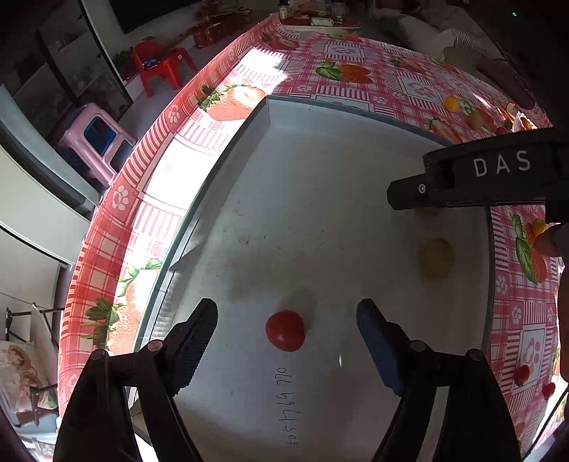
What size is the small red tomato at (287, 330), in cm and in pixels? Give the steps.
Physical size ≈ 2.1 cm
Opposite edges: (265, 333), (304, 329)
Apparent size = sqrt((304 - 265)^2 + (333 - 329)^2) = 39 px
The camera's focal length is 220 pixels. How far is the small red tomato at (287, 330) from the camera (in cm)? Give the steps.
Depth = focal length * physical size / apparent size = 220 * 2.1 / 39 = 11.8 cm
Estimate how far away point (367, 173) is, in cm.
16.7
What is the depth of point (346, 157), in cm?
17.5
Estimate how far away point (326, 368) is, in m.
0.117
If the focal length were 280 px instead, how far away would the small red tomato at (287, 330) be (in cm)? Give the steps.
Depth = focal length * physical size / apparent size = 280 * 2.1 / 39 = 15.1 cm
